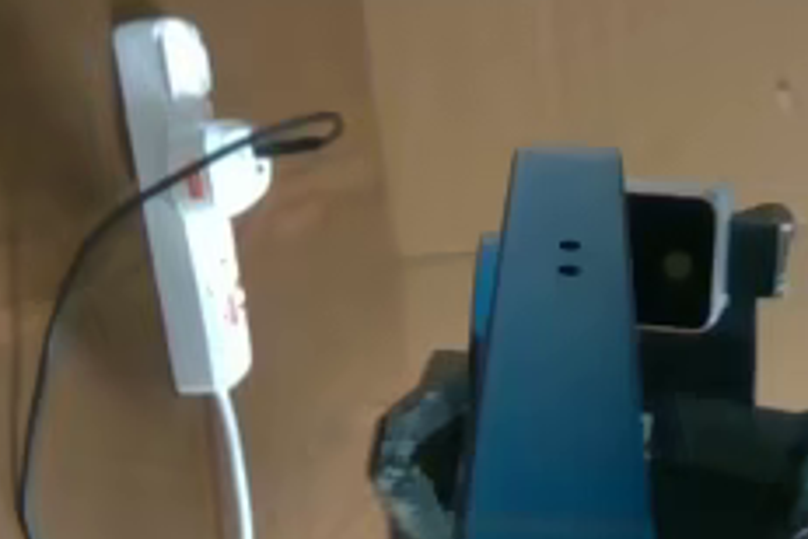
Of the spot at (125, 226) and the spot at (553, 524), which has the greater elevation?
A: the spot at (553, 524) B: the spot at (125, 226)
A: the spot at (553, 524)

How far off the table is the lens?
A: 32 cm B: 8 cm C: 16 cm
A: 32 cm

